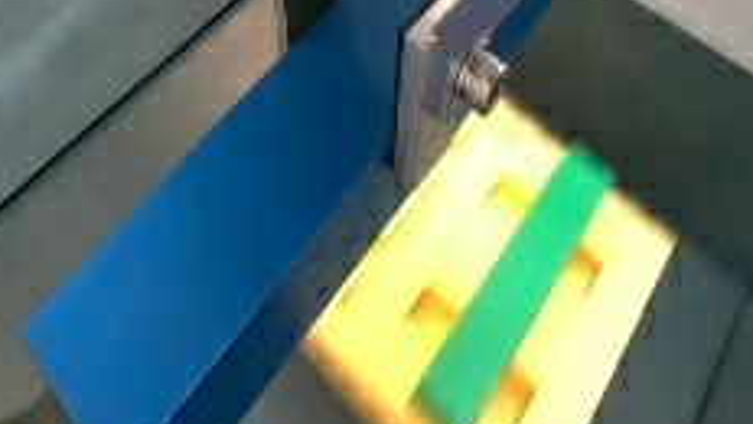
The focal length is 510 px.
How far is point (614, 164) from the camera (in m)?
0.467
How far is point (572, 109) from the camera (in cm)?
47.1
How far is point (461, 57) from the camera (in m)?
0.111
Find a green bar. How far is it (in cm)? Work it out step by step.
Position in the image: (461, 379)
Edges: (436, 420), (590, 158)
Size in the image = √((590 − 436)² + (420 − 158)²) = 304 px
Real size ≈ 20.0 cm
Depth = focal length × real size ÷ size in the image = 510 × 20.0 ÷ 304 = 33.6 cm
